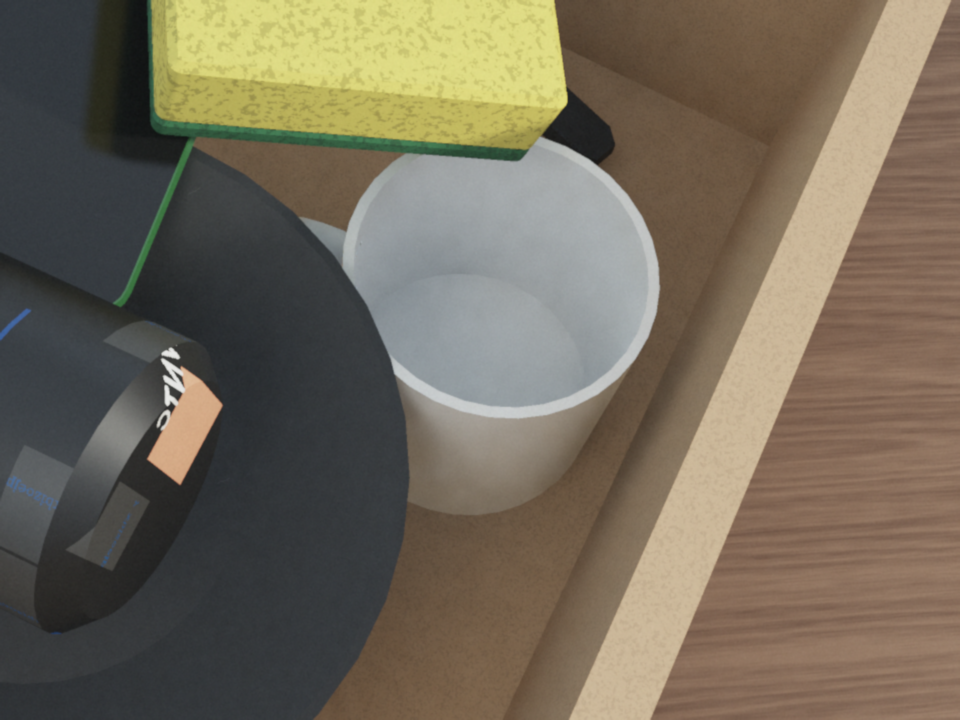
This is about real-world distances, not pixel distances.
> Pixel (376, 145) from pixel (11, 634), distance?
About 15.1 centimeters, straight-line.
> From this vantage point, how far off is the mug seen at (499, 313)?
I'd say 46.8 centimeters.
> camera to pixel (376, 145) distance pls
Estimated at 35.1 centimeters.
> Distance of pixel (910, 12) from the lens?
I'd estimate 33.2 centimeters.
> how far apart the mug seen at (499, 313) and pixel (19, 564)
My estimate is 23.7 centimeters.
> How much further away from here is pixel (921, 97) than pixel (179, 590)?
Depth difference is 18.3 centimeters.
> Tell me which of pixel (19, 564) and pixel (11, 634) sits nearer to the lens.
Pixel (19, 564), it seems.
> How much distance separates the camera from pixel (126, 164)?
34.9 centimeters or so.
